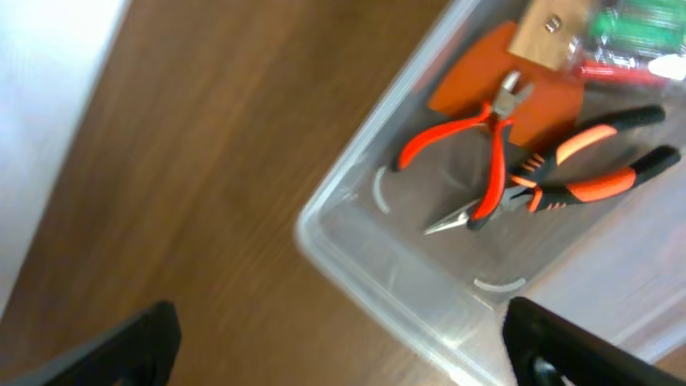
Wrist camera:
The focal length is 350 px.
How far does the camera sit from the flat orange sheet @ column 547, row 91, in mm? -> 239 millimetres
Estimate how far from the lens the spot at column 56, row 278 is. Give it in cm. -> 42.4 centimetres
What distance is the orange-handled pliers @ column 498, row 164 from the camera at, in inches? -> 10.1 inches
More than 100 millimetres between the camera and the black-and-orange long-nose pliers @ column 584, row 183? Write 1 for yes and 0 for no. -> 1
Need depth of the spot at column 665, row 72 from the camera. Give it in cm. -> 22.1 centimetres
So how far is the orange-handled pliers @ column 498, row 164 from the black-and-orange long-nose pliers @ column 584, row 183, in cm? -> 5.9 centimetres
